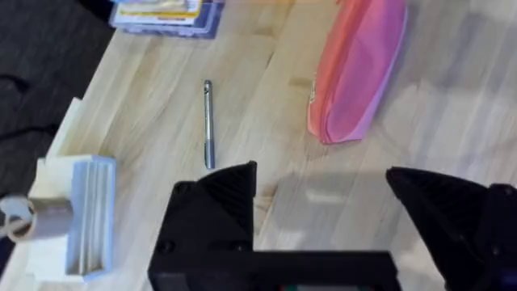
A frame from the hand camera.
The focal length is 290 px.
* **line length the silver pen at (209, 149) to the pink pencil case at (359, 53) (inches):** 9.7
